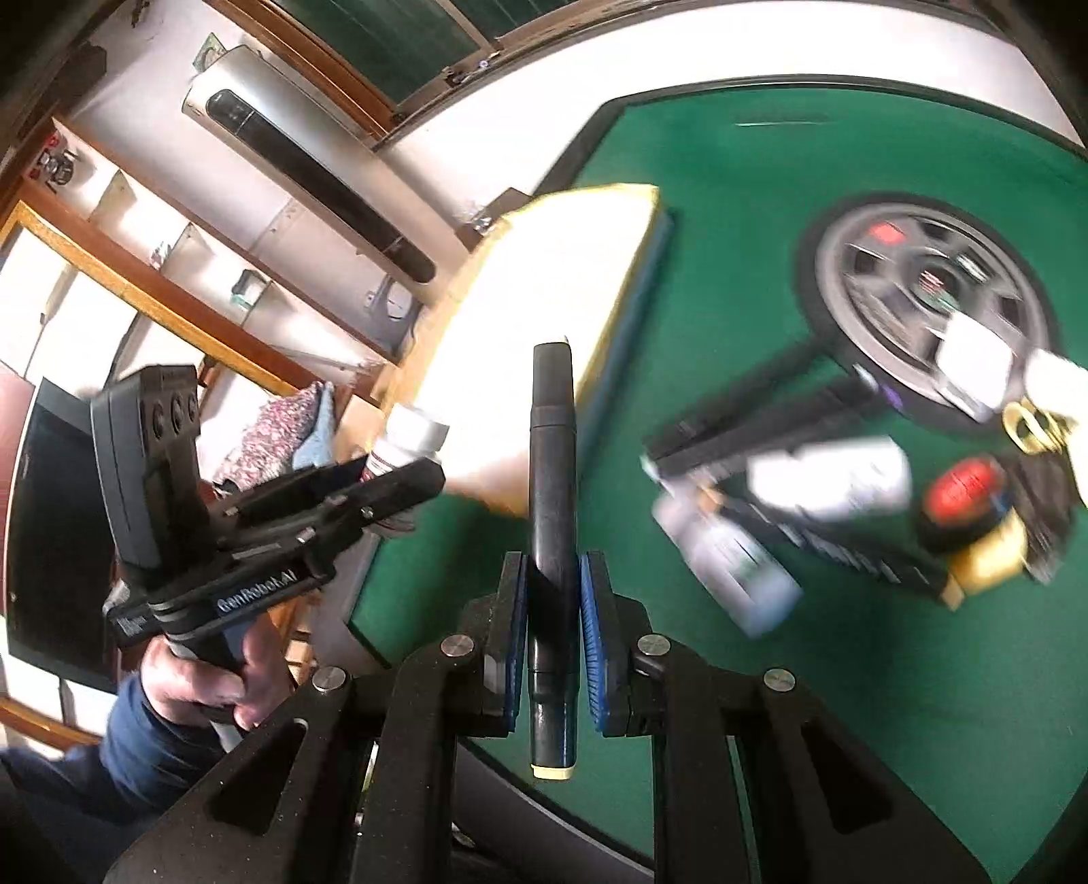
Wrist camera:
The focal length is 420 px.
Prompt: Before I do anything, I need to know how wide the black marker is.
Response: Measured across, the black marker comes to 13 mm.

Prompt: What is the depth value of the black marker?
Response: The distance from the camera to the black marker is 119 mm.

